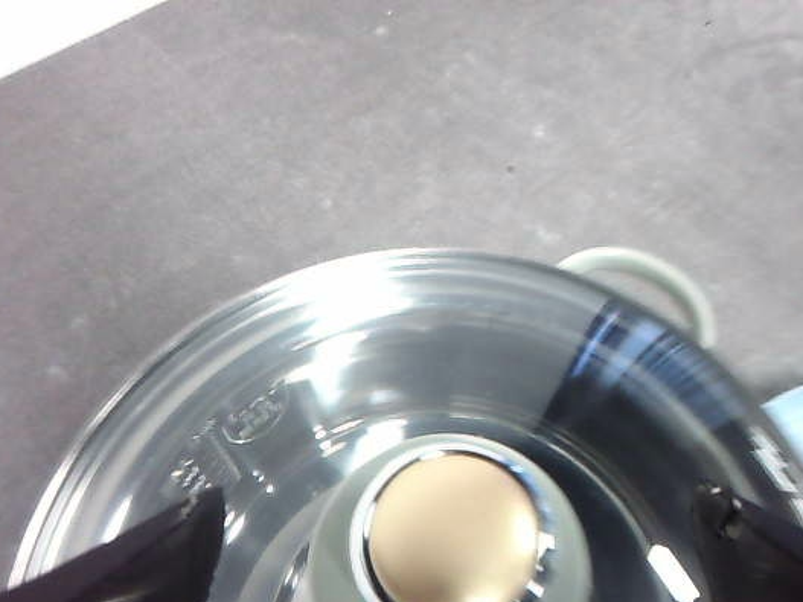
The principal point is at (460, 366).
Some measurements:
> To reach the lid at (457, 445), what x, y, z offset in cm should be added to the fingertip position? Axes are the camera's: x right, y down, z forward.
(-0.1, -0.8, 3.4)
